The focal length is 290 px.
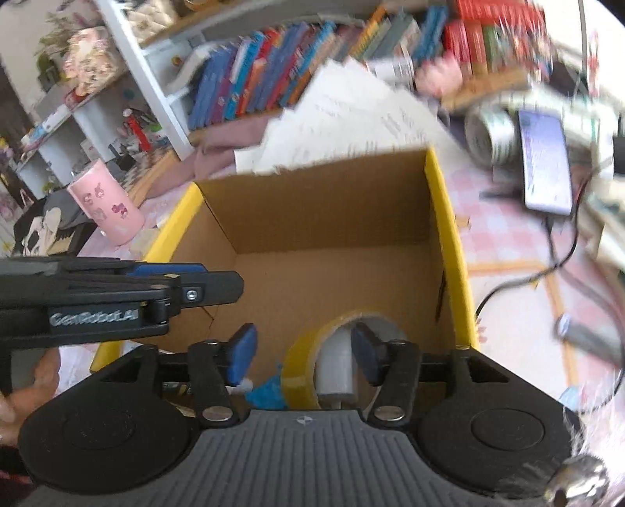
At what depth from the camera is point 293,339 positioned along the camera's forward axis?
273 mm

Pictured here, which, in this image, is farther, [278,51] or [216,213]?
[278,51]

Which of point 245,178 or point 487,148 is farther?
point 487,148

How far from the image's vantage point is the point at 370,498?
0.110 ft

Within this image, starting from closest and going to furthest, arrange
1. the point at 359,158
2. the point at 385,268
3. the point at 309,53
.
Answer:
the point at 359,158 < the point at 385,268 < the point at 309,53

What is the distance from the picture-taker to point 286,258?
0.343 meters

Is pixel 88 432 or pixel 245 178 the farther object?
pixel 245 178

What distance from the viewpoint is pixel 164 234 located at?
246 millimetres

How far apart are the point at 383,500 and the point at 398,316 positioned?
235 millimetres

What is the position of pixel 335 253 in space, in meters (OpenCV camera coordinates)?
(0.038, -0.008, 0.325)

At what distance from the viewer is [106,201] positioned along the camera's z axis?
17.16 inches

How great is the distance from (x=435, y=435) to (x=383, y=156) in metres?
0.223

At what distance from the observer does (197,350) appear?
0.092 meters

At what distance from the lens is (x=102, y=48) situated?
1.431ft

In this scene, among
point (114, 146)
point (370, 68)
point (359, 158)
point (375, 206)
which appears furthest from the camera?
point (114, 146)

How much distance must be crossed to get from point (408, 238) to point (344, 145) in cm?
23.4

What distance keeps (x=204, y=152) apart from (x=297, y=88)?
0.249 meters

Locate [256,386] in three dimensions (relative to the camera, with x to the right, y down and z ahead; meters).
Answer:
(-0.042, 0.117, 0.251)

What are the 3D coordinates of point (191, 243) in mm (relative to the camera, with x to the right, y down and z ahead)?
(-111, -16, 280)

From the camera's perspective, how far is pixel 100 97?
73.2cm

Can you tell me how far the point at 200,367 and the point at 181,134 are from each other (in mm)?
691

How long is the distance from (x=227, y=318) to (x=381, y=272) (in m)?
0.172

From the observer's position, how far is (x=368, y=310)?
0.269 m
